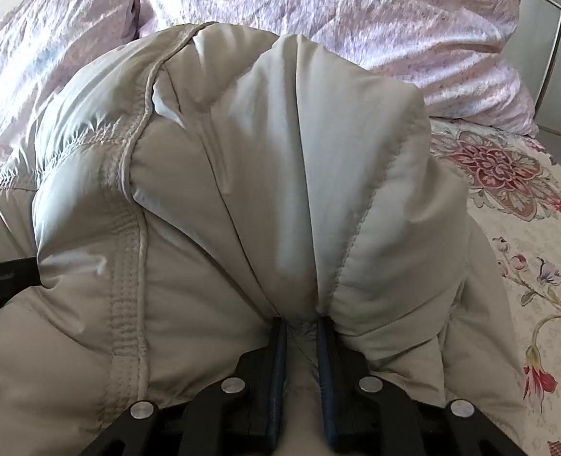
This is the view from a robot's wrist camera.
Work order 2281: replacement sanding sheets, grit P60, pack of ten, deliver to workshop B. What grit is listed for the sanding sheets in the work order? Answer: The listed grit is P60.
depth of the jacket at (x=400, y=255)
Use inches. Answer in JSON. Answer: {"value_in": 3}
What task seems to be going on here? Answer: Handling a garment, perhaps folding it
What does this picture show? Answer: A black gripper is pinching a shiny light grey garment that lies on a floral-patterned sheet, with a shiny pale patterned fabric behind it.
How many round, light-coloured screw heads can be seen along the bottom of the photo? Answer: Four screw heads
